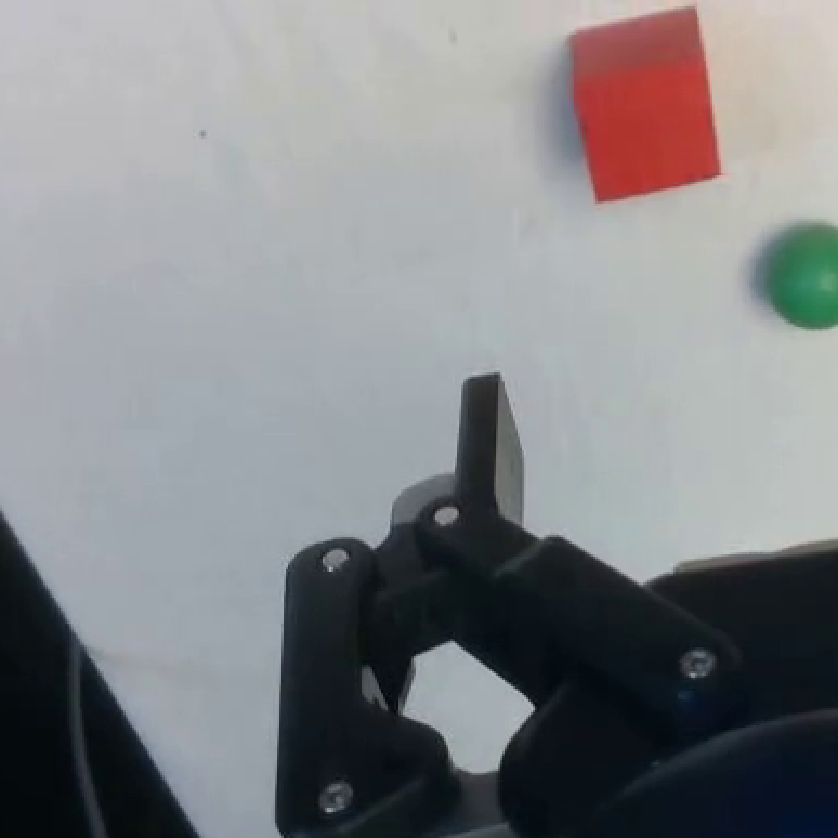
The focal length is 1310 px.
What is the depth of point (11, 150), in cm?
55.3
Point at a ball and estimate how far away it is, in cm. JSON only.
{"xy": [819, 278], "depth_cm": 54.9}
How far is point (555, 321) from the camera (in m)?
0.605
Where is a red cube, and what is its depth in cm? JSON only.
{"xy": [644, 102], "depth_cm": 48.4}
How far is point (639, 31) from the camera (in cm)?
50.3
